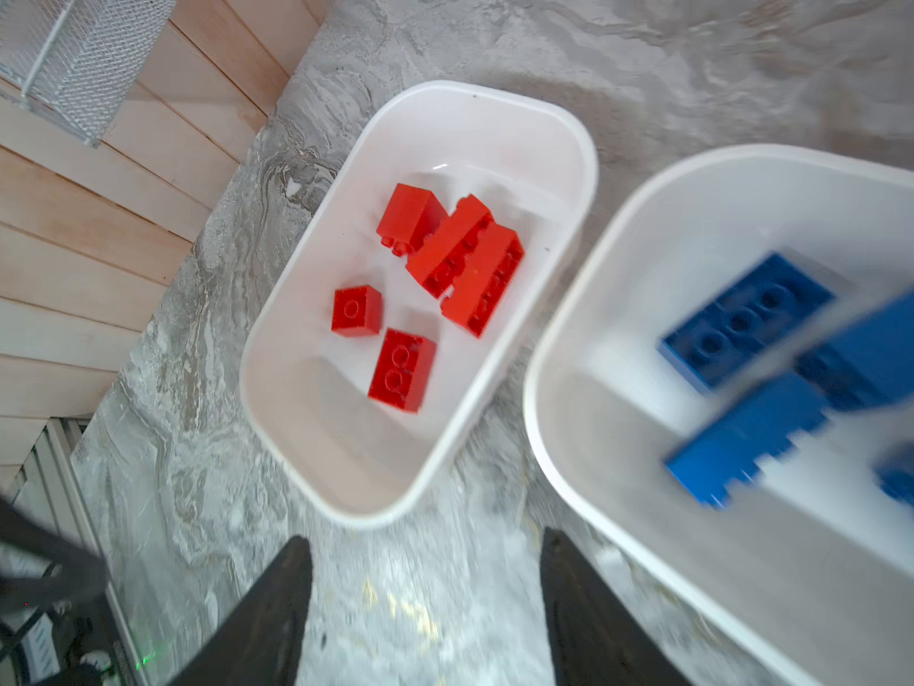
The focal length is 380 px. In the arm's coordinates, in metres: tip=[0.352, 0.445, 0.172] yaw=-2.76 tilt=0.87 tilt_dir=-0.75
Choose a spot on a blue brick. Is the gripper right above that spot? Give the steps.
Blue brick: pixel (771, 301)
Where the gripper would land: (531, 497)
Error right in the picture: about 0.124 m
Error up in the picture: about 0.086 m
Picture right, in the arm's axes = (cos(yaw), sin(yaw)) = (cos(-2.76), sin(-2.76)) = (-0.928, -0.372)
Picture up, in the arm's axes = (-sin(yaw), cos(yaw)) = (0.372, -0.928)
Move = error right * picture right + error up * picture up = 0.124 * (-0.928, -0.372) + 0.086 * (0.372, -0.928) = (-0.083, -0.126) m
New position = tip + move = (0.352, 0.445) + (-0.083, -0.126) = (0.269, 0.319) m
Length of the move = sqrt((-0.083)^2 + (-0.126)^2) = 0.151 m
Lined up (within 0.02 m)? 0.151 >= 0.02, so no
